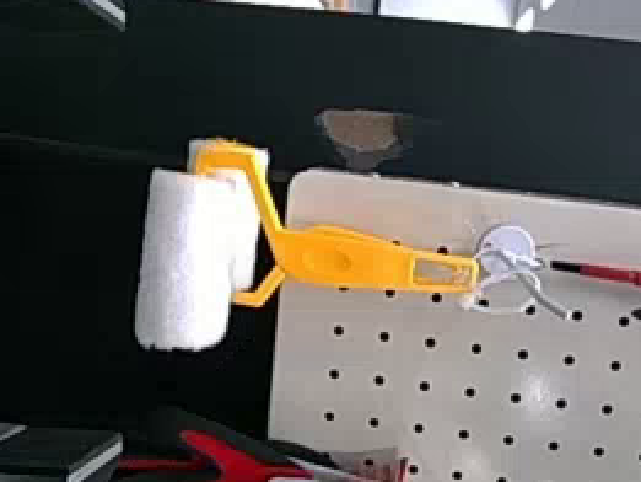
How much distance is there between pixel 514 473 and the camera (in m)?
0.464

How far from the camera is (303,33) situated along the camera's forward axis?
483mm

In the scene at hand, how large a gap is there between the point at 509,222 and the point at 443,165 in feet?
0.296

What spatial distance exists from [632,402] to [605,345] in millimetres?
58

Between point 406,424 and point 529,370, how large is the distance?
0.392 feet

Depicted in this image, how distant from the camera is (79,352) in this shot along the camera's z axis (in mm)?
553

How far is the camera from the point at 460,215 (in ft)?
1.392

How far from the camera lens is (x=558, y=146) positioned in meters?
0.459

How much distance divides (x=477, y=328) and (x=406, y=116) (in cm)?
19.7

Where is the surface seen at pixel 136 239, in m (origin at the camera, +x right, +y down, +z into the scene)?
(-0.173, -0.001, 0.529)

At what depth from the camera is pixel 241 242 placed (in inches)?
14.73

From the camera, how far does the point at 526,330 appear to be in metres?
0.443

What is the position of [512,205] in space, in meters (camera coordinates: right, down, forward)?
(0.156, -0.029, 0.418)

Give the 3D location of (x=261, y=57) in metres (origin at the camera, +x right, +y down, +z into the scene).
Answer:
(-0.053, -0.168, 0.493)

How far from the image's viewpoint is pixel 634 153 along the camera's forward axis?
0.448 m

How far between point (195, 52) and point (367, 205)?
0.221 m

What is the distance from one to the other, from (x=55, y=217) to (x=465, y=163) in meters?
0.395

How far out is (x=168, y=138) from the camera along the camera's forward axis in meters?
0.520
